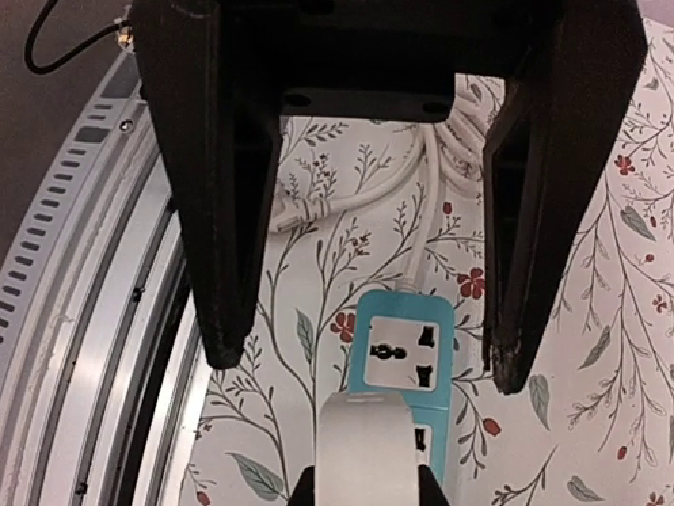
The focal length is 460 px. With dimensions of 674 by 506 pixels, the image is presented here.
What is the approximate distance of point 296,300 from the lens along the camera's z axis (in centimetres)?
25.6

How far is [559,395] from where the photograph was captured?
0.754ft

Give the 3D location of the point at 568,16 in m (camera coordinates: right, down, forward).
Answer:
(0.042, -0.043, 0.069)

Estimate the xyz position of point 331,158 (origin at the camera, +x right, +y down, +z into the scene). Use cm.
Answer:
(-0.4, -6.1, 29.5)

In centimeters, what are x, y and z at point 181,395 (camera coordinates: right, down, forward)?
(-8.6, 7.8, 23.7)

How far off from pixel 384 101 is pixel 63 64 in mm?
354

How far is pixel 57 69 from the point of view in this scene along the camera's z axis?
34.1 cm

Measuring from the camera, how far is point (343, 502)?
67mm

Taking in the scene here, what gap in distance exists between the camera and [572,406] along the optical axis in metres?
0.227

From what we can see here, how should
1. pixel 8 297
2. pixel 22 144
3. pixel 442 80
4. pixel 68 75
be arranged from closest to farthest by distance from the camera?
pixel 442 80, pixel 8 297, pixel 22 144, pixel 68 75

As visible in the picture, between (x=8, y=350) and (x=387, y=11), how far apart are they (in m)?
0.290

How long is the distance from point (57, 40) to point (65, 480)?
38.4 cm

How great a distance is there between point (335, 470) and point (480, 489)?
181 millimetres

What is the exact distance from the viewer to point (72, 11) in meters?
0.379

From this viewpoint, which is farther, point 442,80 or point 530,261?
point 442,80

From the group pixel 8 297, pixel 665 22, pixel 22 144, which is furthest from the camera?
pixel 665 22

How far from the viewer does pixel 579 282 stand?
10.15 inches

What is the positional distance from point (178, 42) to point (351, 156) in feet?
0.731

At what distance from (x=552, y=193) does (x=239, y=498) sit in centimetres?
21.1

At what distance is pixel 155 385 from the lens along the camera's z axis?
0.242 meters

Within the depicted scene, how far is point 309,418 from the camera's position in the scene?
22.9 centimetres

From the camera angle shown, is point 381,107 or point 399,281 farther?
point 399,281

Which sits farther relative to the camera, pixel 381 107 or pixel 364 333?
pixel 364 333
